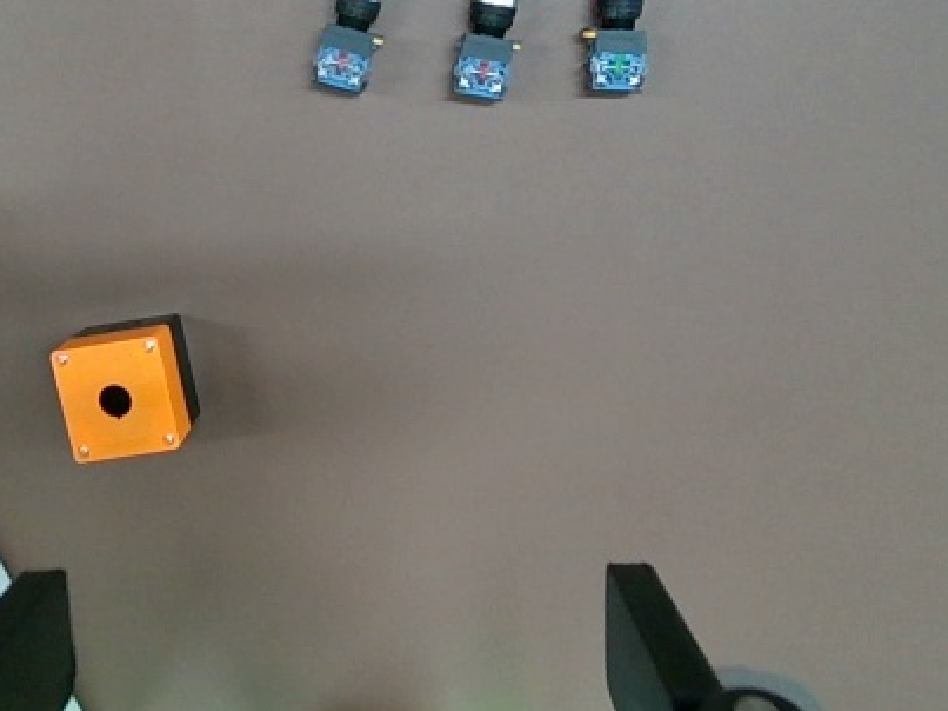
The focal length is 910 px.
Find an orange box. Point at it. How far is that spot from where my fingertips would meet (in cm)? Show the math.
Where the fingertips would meet: pixel (338, 582), depth ≈ 16.4 cm
Orange box: pixel (123, 375), depth ≈ 59.3 cm
Ahead = object depth − fingertip depth = 59.3 − 16.4 = 42.9 cm
Right of the fingertips ≈ -16.9 cm
Down from the fingertips ≈ 2.2 cm
Total distance = √(ahead² + right² + down²) = √(42.9² + (-16.9)² + 2.2²) = 46.2 cm
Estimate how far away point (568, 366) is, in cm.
65.3
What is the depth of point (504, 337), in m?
0.650
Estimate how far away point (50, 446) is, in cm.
67.0
